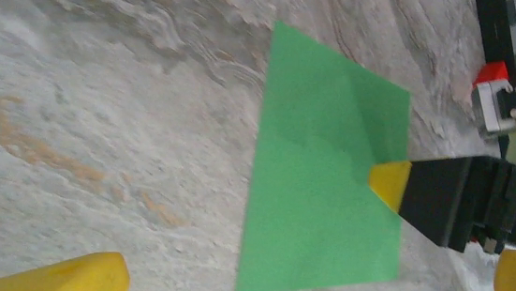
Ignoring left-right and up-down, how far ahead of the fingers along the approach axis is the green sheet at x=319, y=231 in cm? 16.5 cm along the approach axis.
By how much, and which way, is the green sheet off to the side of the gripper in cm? Probably 0.9 cm right.
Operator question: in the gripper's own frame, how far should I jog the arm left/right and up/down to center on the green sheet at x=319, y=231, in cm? The gripper should go 0.9 cm right and 12.7 cm down.
